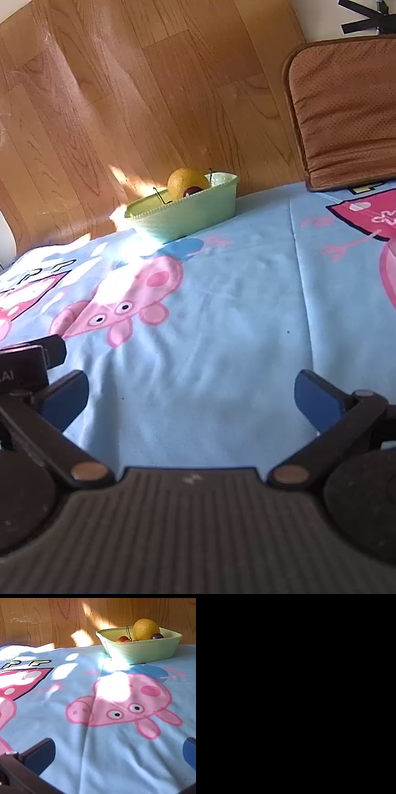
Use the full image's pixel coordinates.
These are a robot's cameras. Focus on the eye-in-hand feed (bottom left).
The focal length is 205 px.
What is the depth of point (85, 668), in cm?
42.2
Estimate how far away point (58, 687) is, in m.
0.355
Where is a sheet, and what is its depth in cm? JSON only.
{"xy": [122, 750], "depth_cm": 22.4}
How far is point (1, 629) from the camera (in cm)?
59.0
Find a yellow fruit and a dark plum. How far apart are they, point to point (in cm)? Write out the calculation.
Yellow fruit: pixel (145, 629), depth ≈ 44.1 cm
Dark plum: pixel (157, 636), depth ≈ 42.1 cm
Difference in the image plane ≈ 3.1 cm
Depth difference = 44.1 - 42.1 = 2.0 cm
Total distance = sqrt(difference in the image plane^2 + depth difference^2) = sqrt(3.1^2 + 2.0^2) = 3.7 cm
